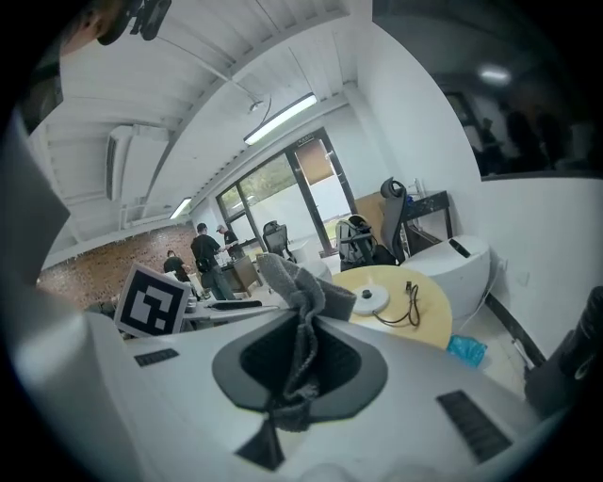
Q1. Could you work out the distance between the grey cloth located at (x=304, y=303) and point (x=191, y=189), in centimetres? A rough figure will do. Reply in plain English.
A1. The real-world distance between the grey cloth located at (x=304, y=303) and point (x=191, y=189) is approximately 431 centimetres.

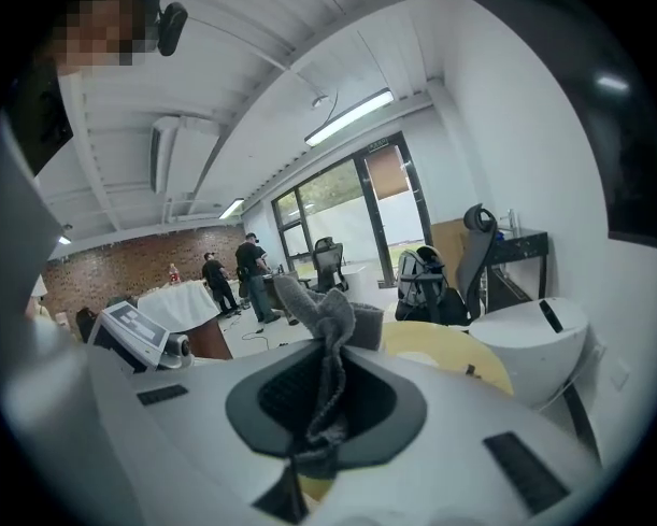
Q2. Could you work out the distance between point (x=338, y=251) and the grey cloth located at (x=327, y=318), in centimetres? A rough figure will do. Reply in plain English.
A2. The real-world distance between point (x=338, y=251) and the grey cloth located at (x=327, y=318) is approximately 198 centimetres.

